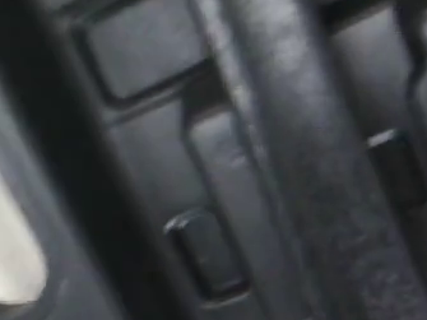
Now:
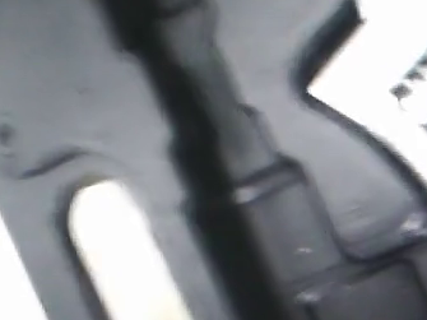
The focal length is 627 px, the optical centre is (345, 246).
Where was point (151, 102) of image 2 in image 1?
out of view
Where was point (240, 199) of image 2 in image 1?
out of view
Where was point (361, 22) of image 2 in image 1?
out of view
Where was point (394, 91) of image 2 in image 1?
out of view
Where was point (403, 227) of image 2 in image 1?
out of view
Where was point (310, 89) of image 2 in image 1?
out of view
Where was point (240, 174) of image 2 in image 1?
out of view
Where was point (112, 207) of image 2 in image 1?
out of view
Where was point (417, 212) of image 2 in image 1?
out of view
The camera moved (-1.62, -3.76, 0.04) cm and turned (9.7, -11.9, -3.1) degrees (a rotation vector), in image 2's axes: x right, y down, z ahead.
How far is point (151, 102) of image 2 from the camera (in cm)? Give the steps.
In image 1: out of view, so can't triangulate
Estimated depth ~ 13.8 cm
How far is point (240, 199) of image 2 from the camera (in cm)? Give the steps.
In image 1: out of view, so can't triangulate
Estimated depth ~ 14.8 cm
